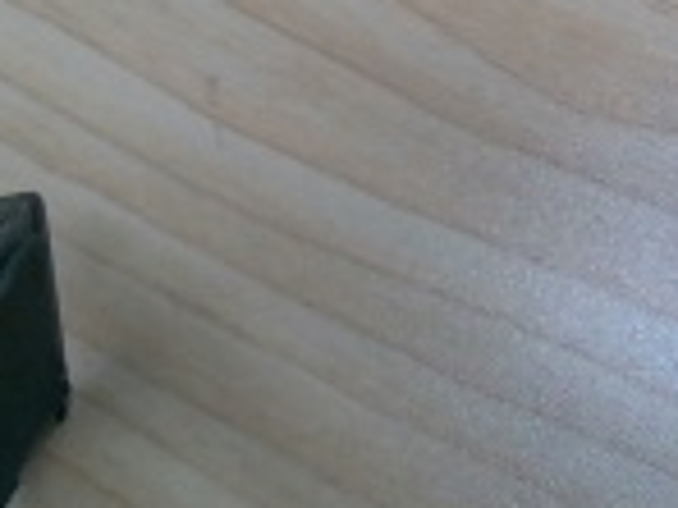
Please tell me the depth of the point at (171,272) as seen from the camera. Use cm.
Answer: 10.8
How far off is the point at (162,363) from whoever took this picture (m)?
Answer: 0.104
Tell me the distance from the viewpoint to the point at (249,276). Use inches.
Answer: 4.2
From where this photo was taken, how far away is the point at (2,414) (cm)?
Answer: 7.9
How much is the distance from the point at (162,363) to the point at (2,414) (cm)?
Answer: 2.7
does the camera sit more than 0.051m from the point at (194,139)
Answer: Yes.
